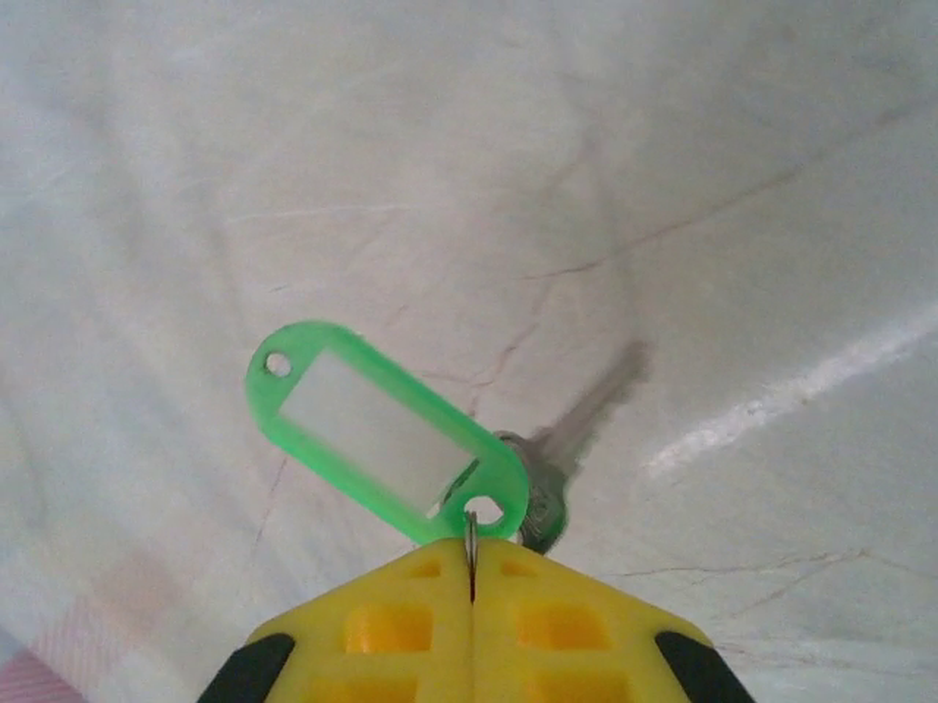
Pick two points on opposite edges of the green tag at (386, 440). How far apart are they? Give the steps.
Actual size ≈ 2.1 cm
Edges: (349, 494), (424, 386)
Apparent size = √((424 − 349)² + (494 − 386)²) = 131 px
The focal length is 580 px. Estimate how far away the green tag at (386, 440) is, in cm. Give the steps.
Depth = focal length × actual size ÷ apparent size = 580 × 2.1 ÷ 131 = 9.3 cm
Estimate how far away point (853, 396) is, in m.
0.10
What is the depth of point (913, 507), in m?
0.11
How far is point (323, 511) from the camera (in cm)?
19.8
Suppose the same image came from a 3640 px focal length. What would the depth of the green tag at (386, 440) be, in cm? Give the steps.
Depth = focal length × actual size ÷ apparent size = 3640 × 2.1 ÷ 131 = 58.4 cm
